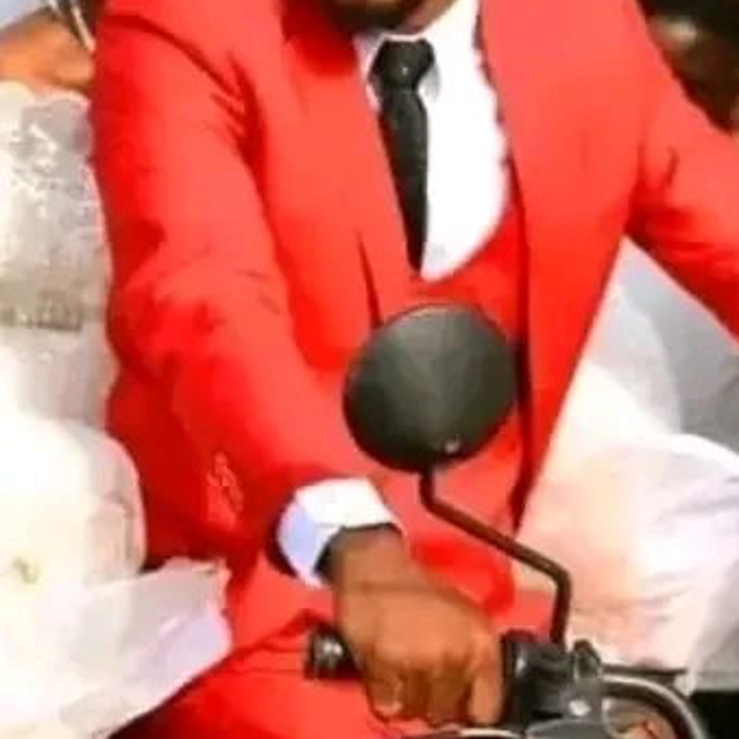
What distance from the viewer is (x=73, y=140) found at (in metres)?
3.86

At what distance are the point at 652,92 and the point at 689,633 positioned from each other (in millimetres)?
623

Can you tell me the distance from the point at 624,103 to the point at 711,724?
2.80 feet

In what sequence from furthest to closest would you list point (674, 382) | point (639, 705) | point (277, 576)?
1. point (674, 382)
2. point (277, 576)
3. point (639, 705)

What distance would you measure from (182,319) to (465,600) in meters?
0.49

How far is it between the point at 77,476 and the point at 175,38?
0.52 meters

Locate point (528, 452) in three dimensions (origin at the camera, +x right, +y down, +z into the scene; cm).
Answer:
(15, 8, 362)

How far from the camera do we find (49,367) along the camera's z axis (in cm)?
387

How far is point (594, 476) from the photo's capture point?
3906 millimetres

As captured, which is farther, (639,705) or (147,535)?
(147,535)

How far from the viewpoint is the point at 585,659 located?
9.30 feet

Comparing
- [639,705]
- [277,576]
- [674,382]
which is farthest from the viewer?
[674,382]

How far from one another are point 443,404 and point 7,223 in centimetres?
113

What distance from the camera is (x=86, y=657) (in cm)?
351

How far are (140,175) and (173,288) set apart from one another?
0.56 feet

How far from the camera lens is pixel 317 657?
2835 millimetres

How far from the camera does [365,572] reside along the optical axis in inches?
112

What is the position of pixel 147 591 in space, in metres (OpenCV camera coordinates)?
(-0.21, 0.21, 3.55)

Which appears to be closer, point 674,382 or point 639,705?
point 639,705

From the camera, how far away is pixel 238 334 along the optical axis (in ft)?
10.3

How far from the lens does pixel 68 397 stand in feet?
12.7

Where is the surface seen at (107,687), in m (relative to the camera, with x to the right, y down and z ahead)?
(-0.24, 0.29, 3.49)

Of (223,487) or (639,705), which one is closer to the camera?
(639,705)
